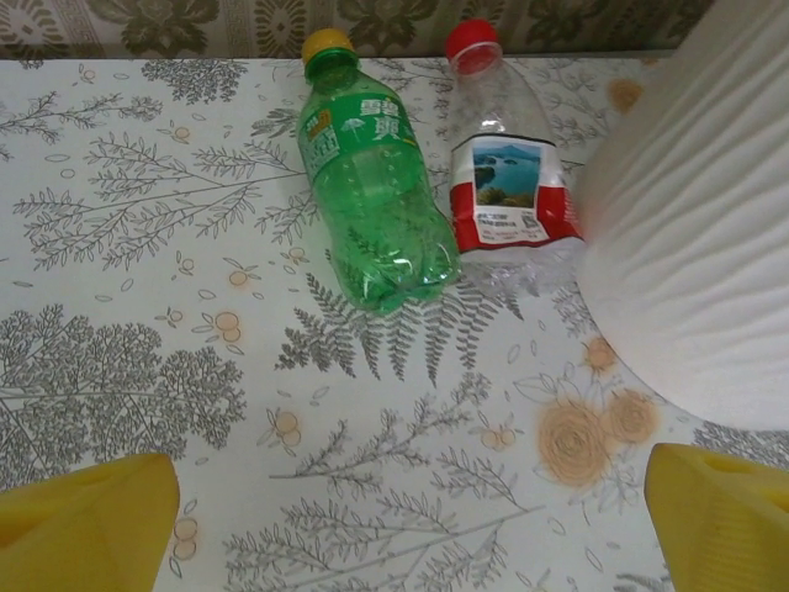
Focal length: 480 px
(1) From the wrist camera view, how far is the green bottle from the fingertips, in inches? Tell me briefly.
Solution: It's 6.1 in.
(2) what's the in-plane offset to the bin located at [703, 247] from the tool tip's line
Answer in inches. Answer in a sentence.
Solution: Move the gripper 5.0 in to the right and 0.1 in up.
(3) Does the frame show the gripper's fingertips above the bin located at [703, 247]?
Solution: No.
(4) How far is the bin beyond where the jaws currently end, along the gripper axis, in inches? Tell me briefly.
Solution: The bin is 4.8 in ahead.
